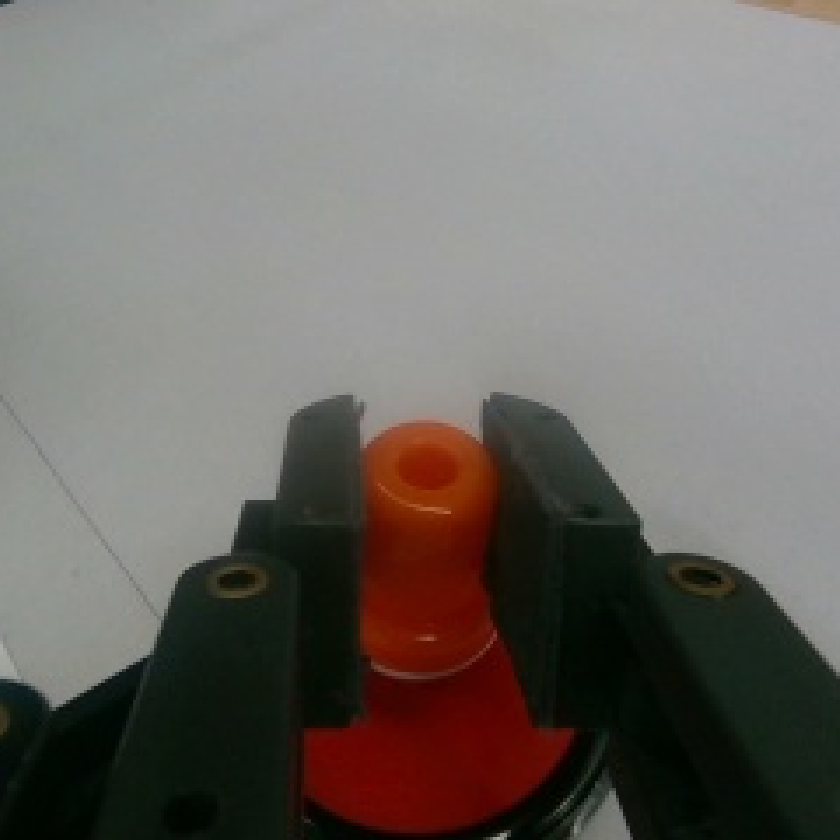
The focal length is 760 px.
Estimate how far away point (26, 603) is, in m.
0.150
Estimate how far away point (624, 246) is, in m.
0.199
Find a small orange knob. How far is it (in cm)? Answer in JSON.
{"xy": [432, 474], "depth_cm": 9.6}
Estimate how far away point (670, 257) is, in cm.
19.4
